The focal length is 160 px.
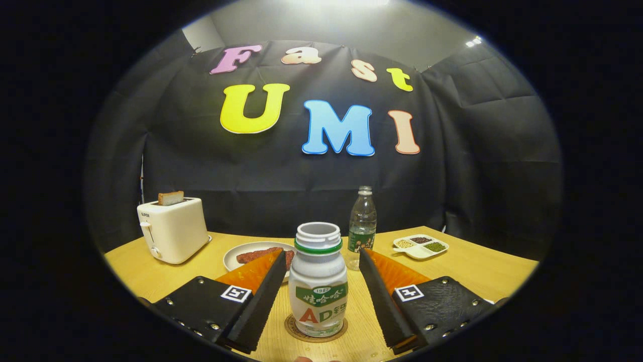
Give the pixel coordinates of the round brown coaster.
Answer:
(316, 339)

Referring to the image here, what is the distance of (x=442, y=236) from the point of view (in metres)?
0.483

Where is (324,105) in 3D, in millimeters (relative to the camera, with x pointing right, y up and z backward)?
(-12, 440, -684)

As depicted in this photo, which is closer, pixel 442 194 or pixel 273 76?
pixel 273 76

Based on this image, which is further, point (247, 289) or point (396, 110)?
point (396, 110)

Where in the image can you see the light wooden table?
(482,269)

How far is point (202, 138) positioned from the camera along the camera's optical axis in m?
0.542

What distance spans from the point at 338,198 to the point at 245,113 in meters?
0.603

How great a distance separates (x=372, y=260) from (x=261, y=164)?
2.036ft

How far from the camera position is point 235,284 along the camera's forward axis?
74 mm

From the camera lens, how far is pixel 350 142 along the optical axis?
0.718 meters

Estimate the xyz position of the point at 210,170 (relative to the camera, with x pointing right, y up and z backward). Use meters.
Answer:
(-0.489, 0.083, -0.567)

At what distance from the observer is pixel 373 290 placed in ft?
0.295

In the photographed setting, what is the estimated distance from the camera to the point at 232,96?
56.6 centimetres

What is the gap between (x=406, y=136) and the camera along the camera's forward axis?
0.755 m

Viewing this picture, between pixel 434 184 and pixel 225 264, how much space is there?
984 millimetres

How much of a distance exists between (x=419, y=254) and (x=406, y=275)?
1.209ft

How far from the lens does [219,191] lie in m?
0.582

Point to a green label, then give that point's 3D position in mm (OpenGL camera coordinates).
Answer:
(361, 241), at (70, -124, -309)

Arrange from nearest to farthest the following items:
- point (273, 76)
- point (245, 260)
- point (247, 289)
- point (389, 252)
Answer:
point (247, 289)
point (245, 260)
point (389, 252)
point (273, 76)
